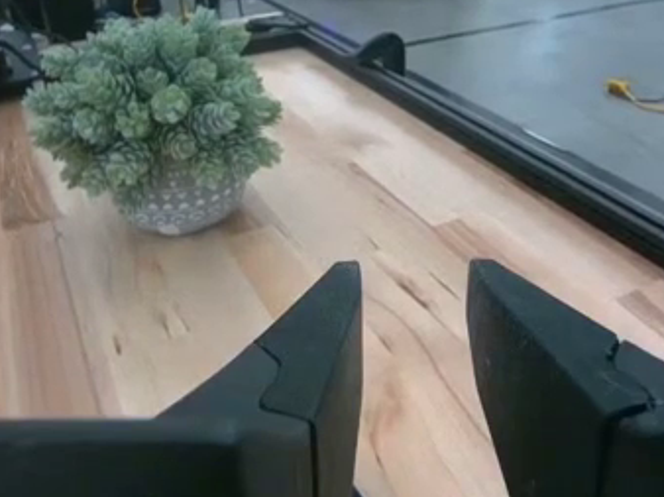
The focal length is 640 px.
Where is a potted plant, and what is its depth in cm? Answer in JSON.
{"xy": [152, 109], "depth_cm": 35.3}
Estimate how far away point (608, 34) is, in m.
3.60
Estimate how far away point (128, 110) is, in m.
0.35
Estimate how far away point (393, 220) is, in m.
0.44
